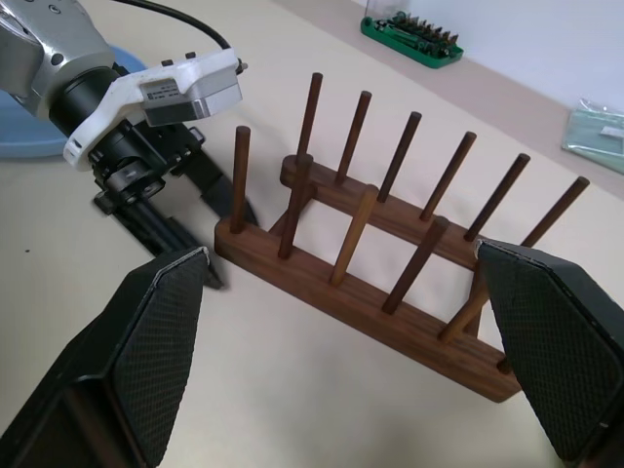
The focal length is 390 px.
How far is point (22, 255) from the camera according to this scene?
8.98 inches

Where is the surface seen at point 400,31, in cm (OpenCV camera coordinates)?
(14.8, -32.4, 61.3)

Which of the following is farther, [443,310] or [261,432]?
[443,310]

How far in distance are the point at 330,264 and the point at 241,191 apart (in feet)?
0.241

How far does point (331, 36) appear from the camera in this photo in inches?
23.39

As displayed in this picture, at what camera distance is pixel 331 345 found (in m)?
0.225

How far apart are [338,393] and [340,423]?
16mm

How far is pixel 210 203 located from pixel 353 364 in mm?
145

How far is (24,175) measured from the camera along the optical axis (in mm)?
272

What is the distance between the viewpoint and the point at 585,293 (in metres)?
0.069

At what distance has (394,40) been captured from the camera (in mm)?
610

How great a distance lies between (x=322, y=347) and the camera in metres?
0.223

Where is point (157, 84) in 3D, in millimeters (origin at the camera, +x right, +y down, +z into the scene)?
(-73, -72, 185)

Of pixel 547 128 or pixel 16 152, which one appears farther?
pixel 547 128

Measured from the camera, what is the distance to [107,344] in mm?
60

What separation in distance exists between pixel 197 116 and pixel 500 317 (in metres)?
0.163

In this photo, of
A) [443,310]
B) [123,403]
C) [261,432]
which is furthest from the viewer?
[443,310]

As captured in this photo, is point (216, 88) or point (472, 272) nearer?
point (216, 88)

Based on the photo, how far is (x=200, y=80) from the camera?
0.604 ft

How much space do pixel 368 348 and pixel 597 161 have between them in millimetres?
411

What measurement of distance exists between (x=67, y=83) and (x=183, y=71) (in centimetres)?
7.5

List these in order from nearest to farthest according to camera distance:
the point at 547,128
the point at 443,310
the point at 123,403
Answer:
the point at 123,403
the point at 443,310
the point at 547,128

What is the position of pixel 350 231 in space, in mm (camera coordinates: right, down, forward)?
(23, -1, 210)
